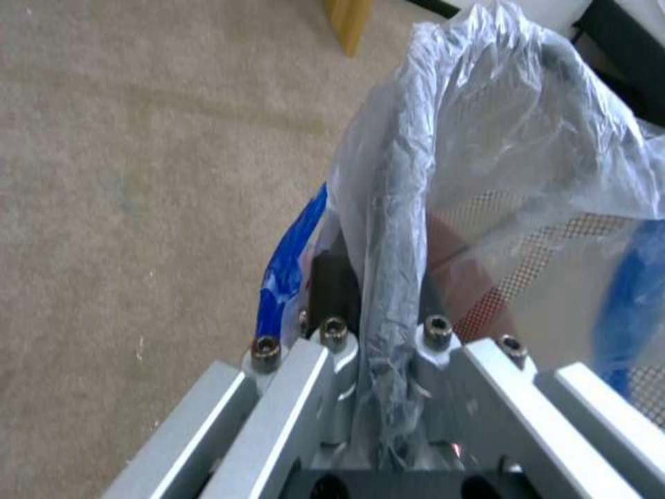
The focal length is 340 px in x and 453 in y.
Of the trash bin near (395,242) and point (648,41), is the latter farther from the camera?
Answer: yes
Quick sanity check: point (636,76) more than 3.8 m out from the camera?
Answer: no
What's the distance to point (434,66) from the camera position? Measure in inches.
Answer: Roughly 4.6 in.
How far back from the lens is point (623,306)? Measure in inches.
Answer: 7.3 in or so.
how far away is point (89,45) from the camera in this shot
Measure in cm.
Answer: Point (89,45) sits about 65.5 cm away.
